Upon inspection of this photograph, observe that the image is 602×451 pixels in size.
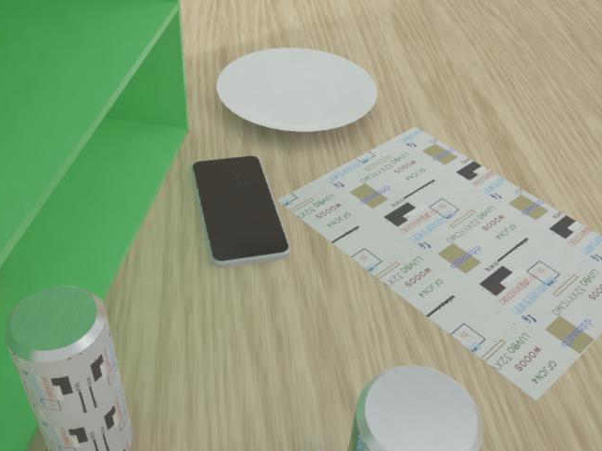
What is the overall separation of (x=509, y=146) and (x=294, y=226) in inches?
11.14

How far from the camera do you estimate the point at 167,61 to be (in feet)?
2.181

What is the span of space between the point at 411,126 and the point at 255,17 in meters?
0.327

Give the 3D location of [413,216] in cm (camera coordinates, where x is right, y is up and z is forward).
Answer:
(10.9, 0.9, 64.0)

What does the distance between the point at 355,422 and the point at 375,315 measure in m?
0.205

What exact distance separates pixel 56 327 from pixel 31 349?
17mm

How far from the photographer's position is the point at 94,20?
585 mm

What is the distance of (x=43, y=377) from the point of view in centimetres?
35.1

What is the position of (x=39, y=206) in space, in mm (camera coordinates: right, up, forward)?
(-161, 12, 407)

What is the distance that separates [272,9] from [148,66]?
352 millimetres

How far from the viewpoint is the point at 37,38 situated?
1.818ft

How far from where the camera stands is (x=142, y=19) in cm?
59.2

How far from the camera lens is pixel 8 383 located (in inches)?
18.57

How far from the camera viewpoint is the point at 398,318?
54.4 cm

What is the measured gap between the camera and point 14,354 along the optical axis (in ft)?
1.132

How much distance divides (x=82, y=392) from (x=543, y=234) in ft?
1.475

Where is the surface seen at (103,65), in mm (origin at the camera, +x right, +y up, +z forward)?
(-158, 129, 528)

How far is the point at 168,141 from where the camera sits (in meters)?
0.697
